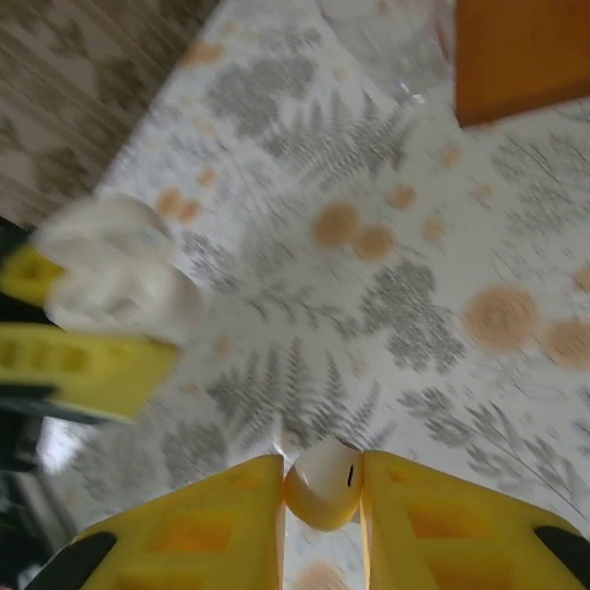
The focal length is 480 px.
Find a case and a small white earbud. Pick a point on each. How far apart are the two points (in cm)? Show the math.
Case: pixel (105, 283), depth ≈ 15.4 cm
Small white earbud: pixel (326, 479), depth ≈ 8.5 cm
Gap across the image ≈ 7.9 cm
Depth gap = 15.4 - 8.5 = 6.9 cm
Straight-line distance = sqrt(gap across the image^2 + depth gap^2) = sqrt(7.9^2 + 6.9^2) = 10.5 cm
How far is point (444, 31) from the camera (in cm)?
33.7
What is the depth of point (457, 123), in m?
0.35
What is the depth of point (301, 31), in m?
0.49
